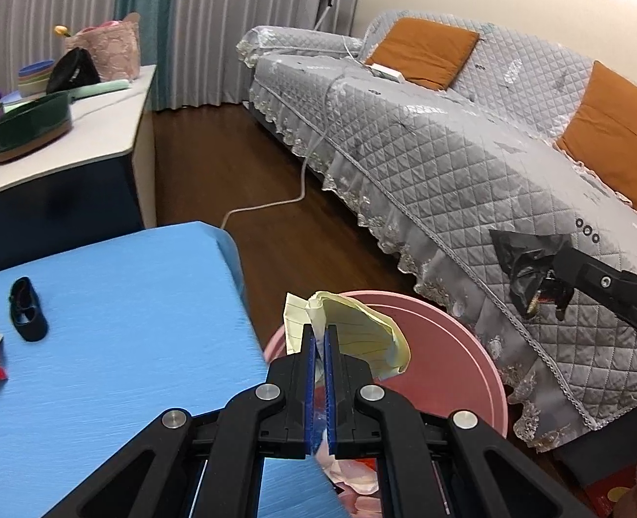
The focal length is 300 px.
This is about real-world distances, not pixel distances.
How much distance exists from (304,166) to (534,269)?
3.637 ft

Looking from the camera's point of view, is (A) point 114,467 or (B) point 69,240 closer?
(A) point 114,467

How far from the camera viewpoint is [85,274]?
0.793ft

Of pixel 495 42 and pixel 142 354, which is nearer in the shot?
pixel 142 354

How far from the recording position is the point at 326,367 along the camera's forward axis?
0.310 feet

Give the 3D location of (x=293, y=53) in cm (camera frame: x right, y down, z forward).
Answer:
(-14.0, -111.9, 136.4)

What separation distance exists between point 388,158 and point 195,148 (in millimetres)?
996

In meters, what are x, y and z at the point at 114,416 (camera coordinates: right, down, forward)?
(-0.145, 0.112, 0.156)

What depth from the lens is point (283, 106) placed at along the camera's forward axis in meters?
1.115

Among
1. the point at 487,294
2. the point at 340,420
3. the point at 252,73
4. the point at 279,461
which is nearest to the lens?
the point at 340,420

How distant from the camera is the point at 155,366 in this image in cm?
19.5

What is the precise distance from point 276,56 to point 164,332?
1481 millimetres

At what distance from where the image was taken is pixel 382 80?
3.072 ft

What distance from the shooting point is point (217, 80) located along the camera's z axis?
174.1cm

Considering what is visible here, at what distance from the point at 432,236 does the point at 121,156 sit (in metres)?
0.567

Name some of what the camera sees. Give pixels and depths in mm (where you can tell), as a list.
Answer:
- small black doll-sized shoe (28, 316)
- white-topped cabinet (91, 131): 285 mm
- long grey quilted sofa (443, 145): 521 mm

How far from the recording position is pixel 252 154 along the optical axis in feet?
4.159

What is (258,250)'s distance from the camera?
2.615ft
